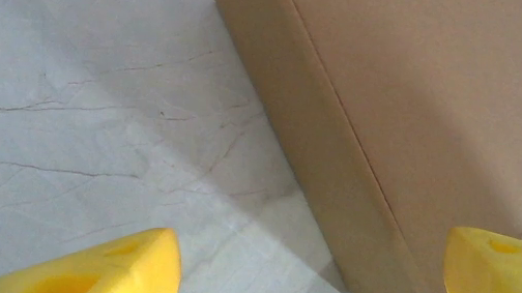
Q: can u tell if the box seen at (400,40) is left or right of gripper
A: Should be right.
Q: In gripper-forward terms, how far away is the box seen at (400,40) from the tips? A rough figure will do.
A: Roughly 8 centimeters.
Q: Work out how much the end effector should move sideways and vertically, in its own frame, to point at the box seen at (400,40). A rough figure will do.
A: Shift 3 centimeters to the right and 2 centimeters up.
